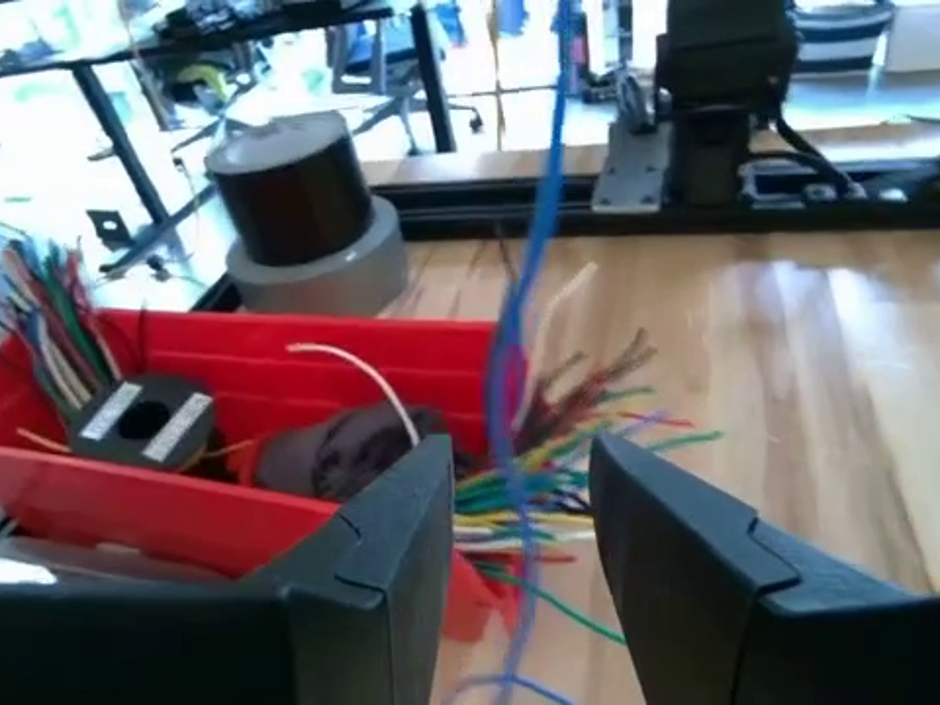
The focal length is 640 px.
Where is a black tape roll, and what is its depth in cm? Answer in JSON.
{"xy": [286, 173], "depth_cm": 40.4}
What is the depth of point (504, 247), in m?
0.493
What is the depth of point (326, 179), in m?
0.418
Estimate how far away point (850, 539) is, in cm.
26.4
